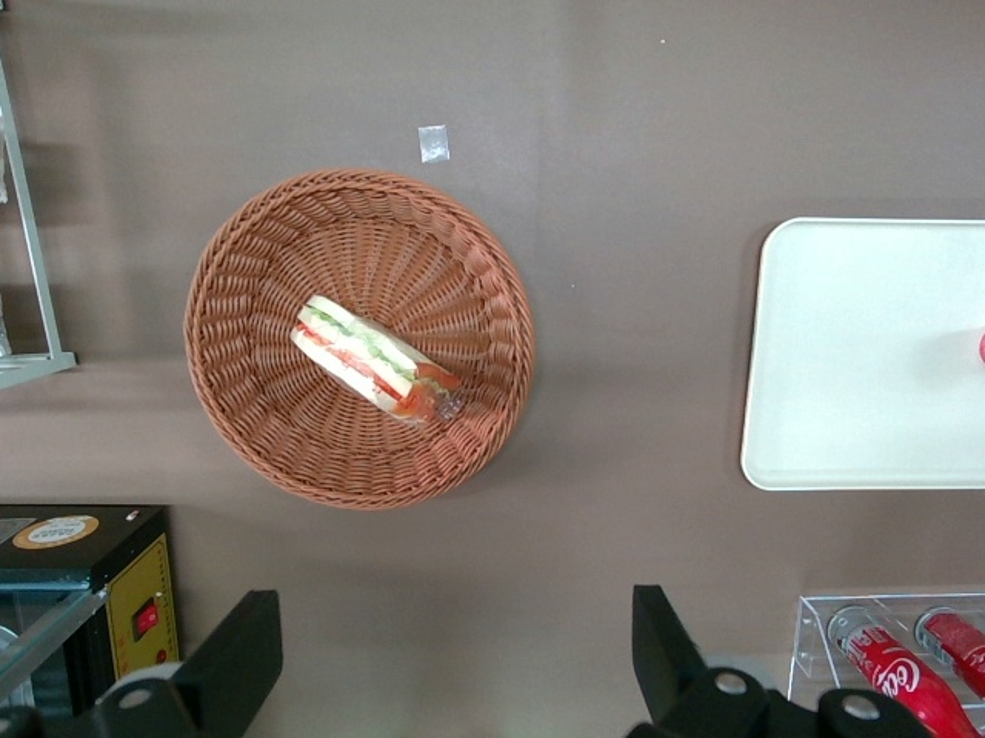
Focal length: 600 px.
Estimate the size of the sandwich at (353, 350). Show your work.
Real size ≈ 16.6 cm
Edges: (297, 314), (453, 415)
Apparent size = √((453 - 297)² + (415 - 314)²) = 186 px
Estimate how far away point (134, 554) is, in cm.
52.6
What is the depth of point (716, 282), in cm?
55.7
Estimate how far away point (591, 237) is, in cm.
54.6
